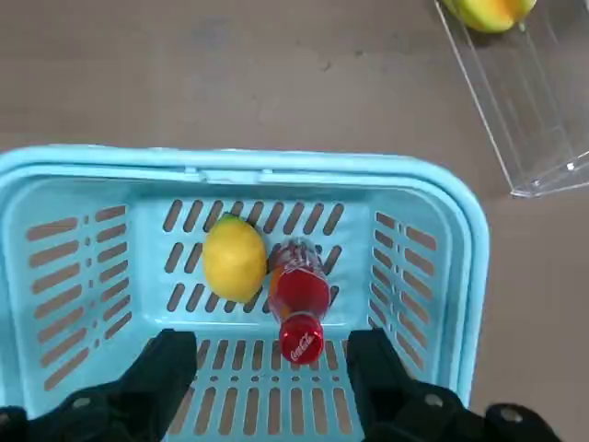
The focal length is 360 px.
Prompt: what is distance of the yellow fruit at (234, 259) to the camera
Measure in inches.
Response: 13.3

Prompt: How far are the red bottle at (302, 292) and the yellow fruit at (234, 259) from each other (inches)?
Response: 3.9

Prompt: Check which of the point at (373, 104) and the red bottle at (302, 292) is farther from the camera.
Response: point at (373, 104)

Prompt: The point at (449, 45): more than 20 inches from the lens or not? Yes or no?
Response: no

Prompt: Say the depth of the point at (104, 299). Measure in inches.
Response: 13.1

